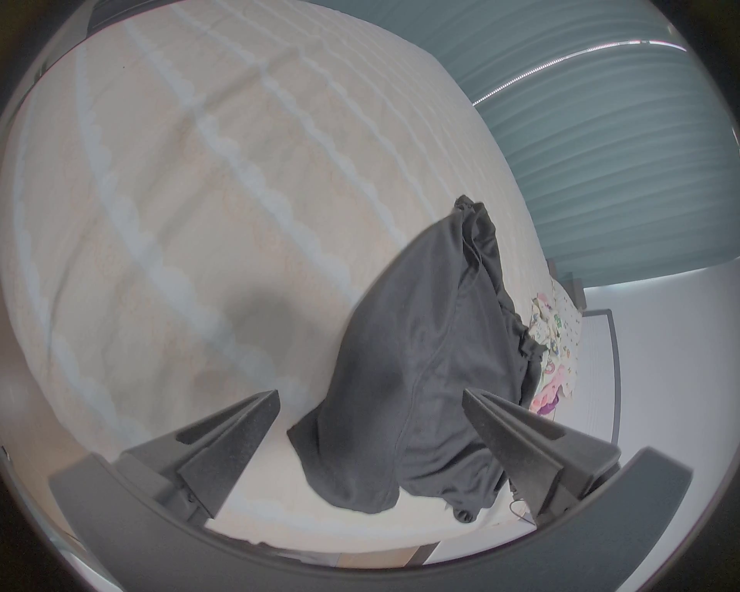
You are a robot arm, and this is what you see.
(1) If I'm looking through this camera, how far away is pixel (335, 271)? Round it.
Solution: The camera is 5 in from pixel (335, 271).
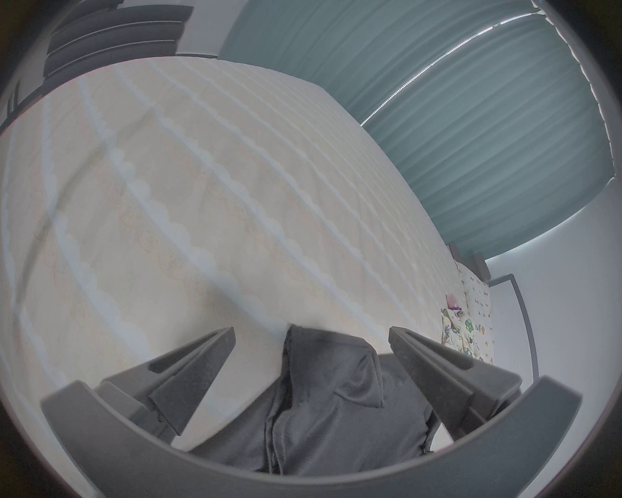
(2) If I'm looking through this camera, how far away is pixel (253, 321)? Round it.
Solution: The camera is 5 in from pixel (253, 321).
